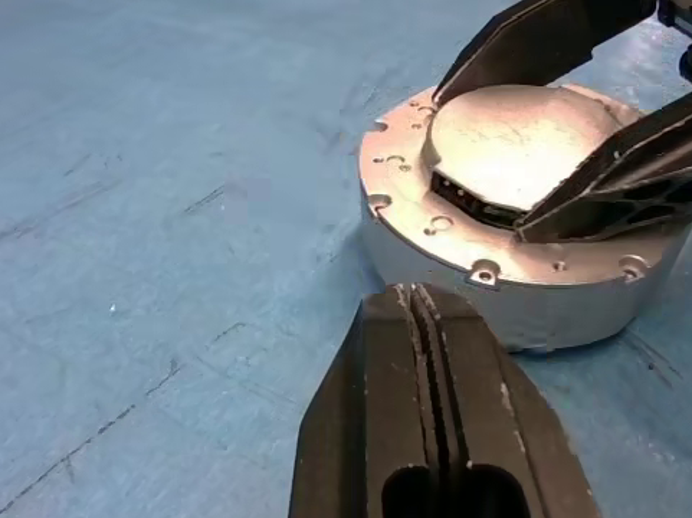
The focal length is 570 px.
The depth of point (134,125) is twenty-five centimetres.
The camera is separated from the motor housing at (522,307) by fourteen centimetres.
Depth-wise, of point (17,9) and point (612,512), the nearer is point (612,512).
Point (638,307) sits fifteen centimetres from the camera.
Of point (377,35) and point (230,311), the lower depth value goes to point (230,311).
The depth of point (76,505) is thirteen centimetres.
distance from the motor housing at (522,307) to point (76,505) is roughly eleven centimetres
